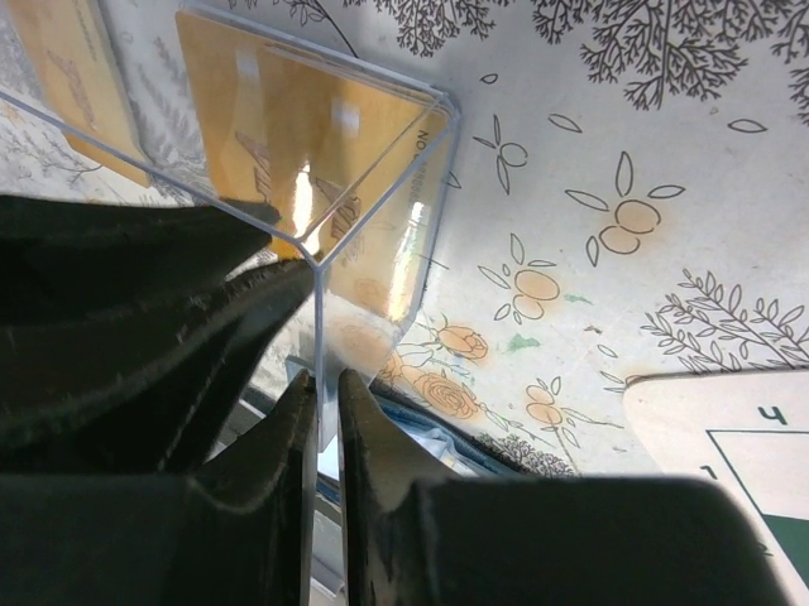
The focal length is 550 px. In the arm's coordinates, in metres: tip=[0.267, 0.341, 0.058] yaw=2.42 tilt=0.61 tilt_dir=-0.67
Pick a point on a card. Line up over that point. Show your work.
Card: pixel (756, 432)
Where the gripper would land: (420, 264)
Gap right in the picture ≈ 0.102 m
Gap up in the picture ≈ -0.006 m
Picture right, in the arm's axes = (cos(yaw), sin(yaw)) = (cos(2.42), sin(2.42)) = (-0.751, 0.661)
Picture up, in the arm's axes = (-sin(yaw), cos(yaw)) = (-0.661, -0.751)
Move = gap right × picture right + gap up × picture up = 0.102 × (-0.751, 0.661) + (-0.006) × (-0.661, -0.751) = (-0.073, 0.072) m
New position = tip + move = (0.267, 0.341) + (-0.073, 0.072) = (0.194, 0.413) m
Length of the move = √((-0.073)² + 0.072²) = 0.103 m
Lined up already (within 0.02 m)? 0.103 ≥ 0.02, so no
